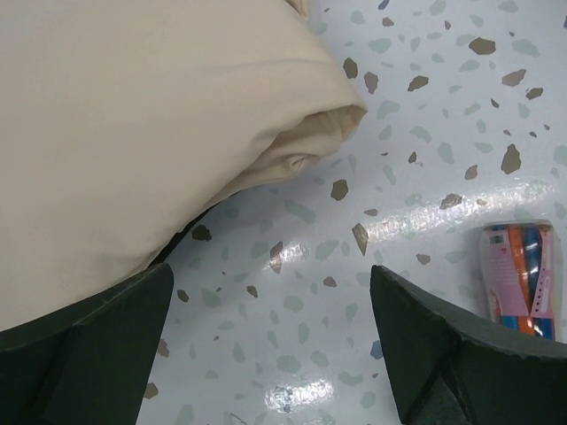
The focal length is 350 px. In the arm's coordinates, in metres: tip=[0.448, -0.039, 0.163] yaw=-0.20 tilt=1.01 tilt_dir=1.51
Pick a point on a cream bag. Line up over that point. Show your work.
Cream bag: pixel (132, 116)
Spot straight below the gripper: (314, 270)
Gap right in the image ≈ -0.073 m
Gap up in the image ≈ 0.077 m
Image right, in the arm's axes = (cos(yaw), sin(yaw)) = (cos(-0.20), sin(-0.20)) = (0.980, -0.199)
Image up, in the arm's axes = (-sin(yaw), cos(yaw)) = (0.199, 0.980)
Move = gap right · image right + gap up · image up = -0.073 · (0.980, -0.199) + 0.077 · (0.199, 0.980) = (-0.056, 0.090) m
Goal = tip + move = (0.448, -0.039) + (-0.056, 0.090) = (0.392, 0.051) m
Length of the move = √((-0.056)² + 0.090²) = 0.106 m
Already lined up (within 0.02 m)? 0.106 ≥ 0.02, so no
